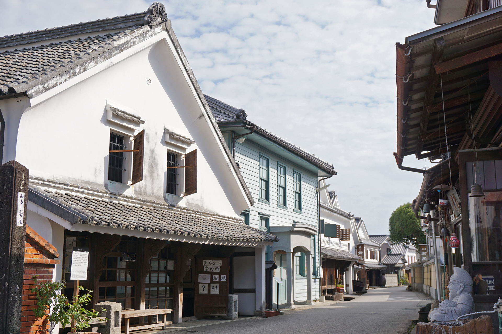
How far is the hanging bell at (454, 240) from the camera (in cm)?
977.3
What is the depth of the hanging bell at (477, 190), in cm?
671.5
